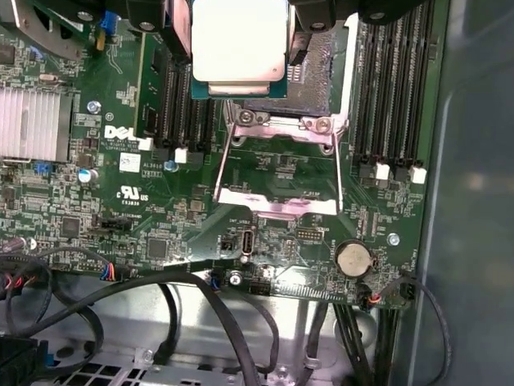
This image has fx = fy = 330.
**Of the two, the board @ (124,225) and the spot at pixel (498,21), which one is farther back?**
the board @ (124,225)

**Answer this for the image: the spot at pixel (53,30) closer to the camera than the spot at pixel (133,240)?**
yes

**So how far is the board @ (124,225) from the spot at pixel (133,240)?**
about 0.5 inches

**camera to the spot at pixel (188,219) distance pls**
about 8.1 inches

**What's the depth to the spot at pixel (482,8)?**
about 6.4 inches

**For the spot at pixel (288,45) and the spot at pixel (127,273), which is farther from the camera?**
the spot at pixel (127,273)

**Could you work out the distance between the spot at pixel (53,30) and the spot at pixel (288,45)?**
about 4.6 inches

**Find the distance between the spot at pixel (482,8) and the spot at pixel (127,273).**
about 10.0 inches

